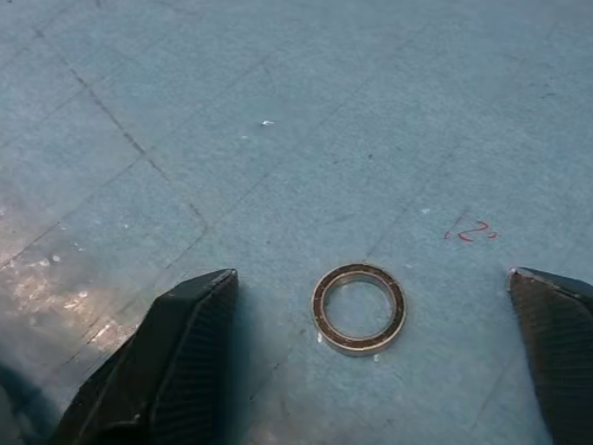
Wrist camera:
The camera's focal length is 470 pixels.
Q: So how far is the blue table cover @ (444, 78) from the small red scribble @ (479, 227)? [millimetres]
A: 56 mm
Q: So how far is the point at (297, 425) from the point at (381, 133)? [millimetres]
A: 82 mm
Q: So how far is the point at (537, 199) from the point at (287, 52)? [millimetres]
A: 93 mm
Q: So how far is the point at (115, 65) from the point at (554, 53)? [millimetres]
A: 146 mm
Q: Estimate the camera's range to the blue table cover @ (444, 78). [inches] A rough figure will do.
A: 6 in
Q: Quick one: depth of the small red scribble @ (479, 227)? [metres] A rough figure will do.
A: 0.11 m
